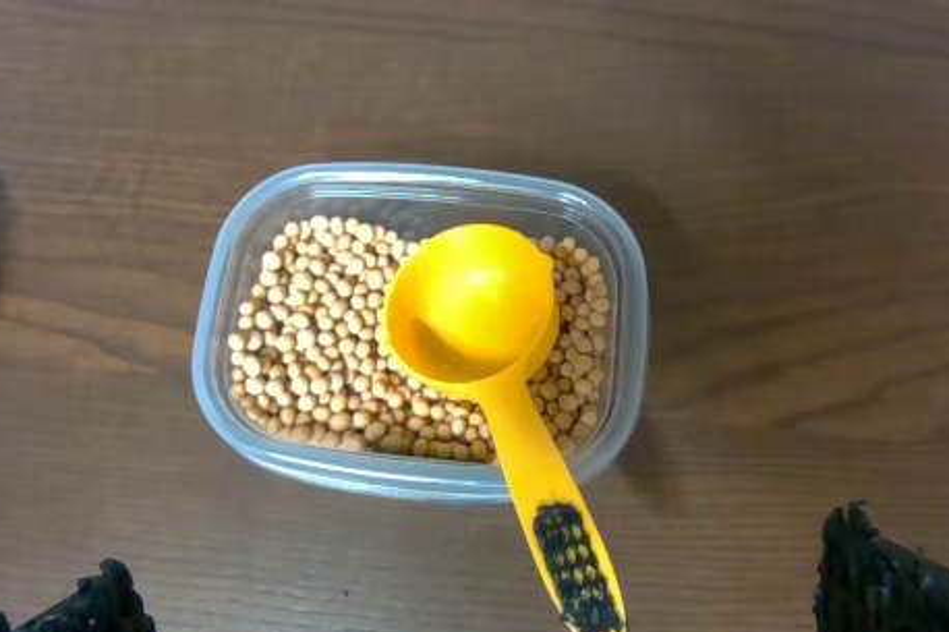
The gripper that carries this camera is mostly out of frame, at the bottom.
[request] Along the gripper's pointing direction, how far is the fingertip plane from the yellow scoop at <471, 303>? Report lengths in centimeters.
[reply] 17.9 cm
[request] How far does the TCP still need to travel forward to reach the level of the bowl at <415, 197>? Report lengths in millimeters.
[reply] 191 mm
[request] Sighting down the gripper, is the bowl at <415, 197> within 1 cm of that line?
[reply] nope
